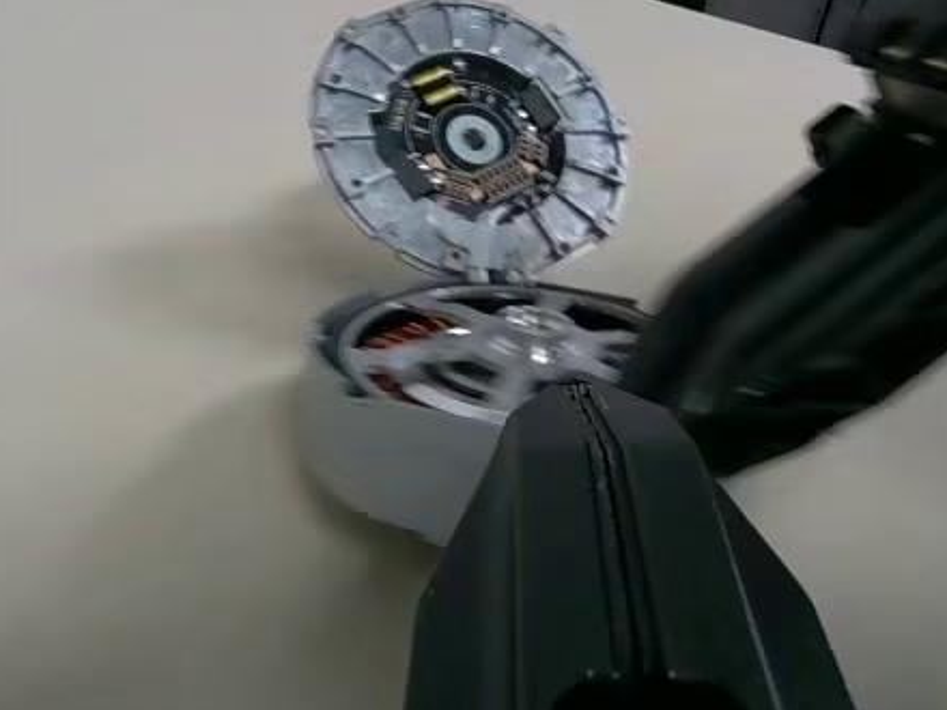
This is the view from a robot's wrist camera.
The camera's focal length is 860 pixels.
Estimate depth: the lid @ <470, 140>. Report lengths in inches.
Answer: 9 inches
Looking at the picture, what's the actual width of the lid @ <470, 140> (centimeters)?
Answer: 8 centimeters
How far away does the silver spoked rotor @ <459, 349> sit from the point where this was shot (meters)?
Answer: 0.17 meters
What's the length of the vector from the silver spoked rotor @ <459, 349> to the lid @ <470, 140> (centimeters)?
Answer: 9 centimeters
